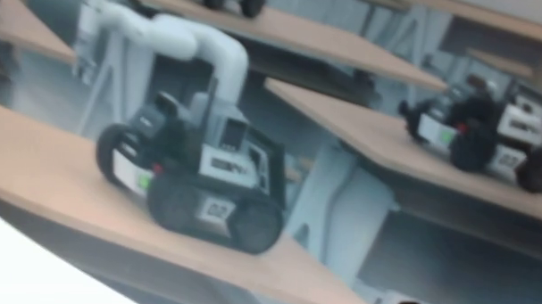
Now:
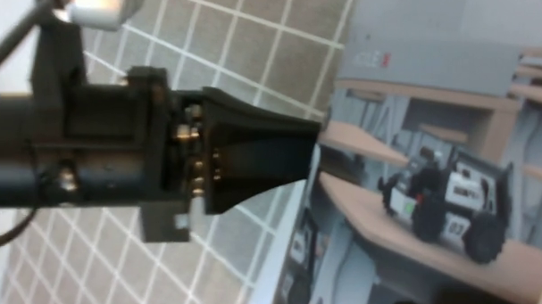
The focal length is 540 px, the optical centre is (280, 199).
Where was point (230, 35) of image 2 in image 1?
out of view
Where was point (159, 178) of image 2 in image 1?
out of view
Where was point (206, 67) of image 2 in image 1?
out of view
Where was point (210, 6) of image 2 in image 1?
out of view
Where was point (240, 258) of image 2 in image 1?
out of view
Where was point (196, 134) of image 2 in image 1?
out of view
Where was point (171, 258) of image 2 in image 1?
out of view
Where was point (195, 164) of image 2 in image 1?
out of view
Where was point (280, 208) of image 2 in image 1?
out of view
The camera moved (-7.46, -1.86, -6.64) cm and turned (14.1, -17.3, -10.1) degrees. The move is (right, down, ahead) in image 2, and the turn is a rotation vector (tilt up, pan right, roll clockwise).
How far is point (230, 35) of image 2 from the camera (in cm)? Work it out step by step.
In image 1: out of view, so can't triangulate
Depth: about 35.6 cm
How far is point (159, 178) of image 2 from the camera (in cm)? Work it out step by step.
In image 1: out of view, so can't triangulate
Depth: about 22.0 cm
